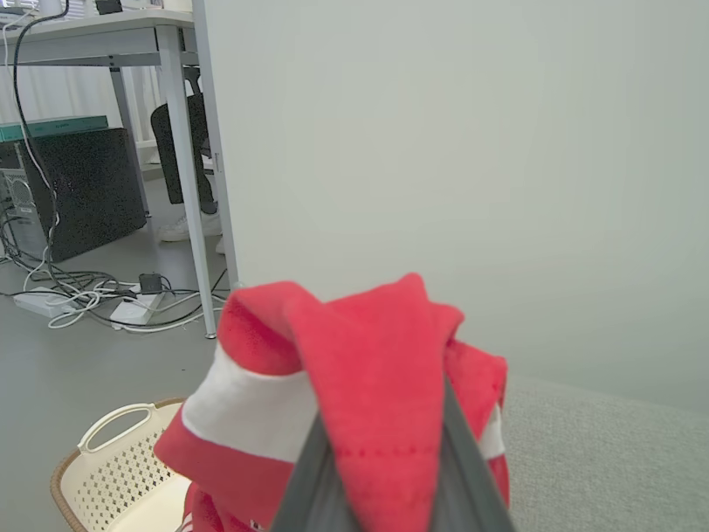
between the spot at column 100, row 194 and the spot at column 261, row 275 which is further from camera
[1] the spot at column 261, row 275
[2] the spot at column 100, row 194
Answer: [2] the spot at column 100, row 194
between the spot at column 235, row 24 and the spot at column 172, row 215 which is further from camera
[1] the spot at column 172, row 215
[2] the spot at column 235, row 24
Answer: [1] the spot at column 172, row 215
between the spot at column 702, row 141 and the spot at column 519, row 352 which is further from camera
[1] the spot at column 702, row 141
[2] the spot at column 519, row 352
Answer: [2] the spot at column 519, row 352
What depth does the camera see the spot at column 105, row 314 at?
[1] 53.4in
[2] 251.4in
[3] 115.8in
Answer: [1] 53.4in
Taking depth into account, what's the distance between the spot at column 235, row 24 and the spot at column 105, row 314?
[1] 39.2in
[2] 64.3in
Answer: [1] 39.2in
Tell me the distance between the spot at column 261, row 275 and the spot at column 172, row 215.
[1] 286.3in
[2] 64.8in
[3] 136.2in
Answer: [2] 64.8in
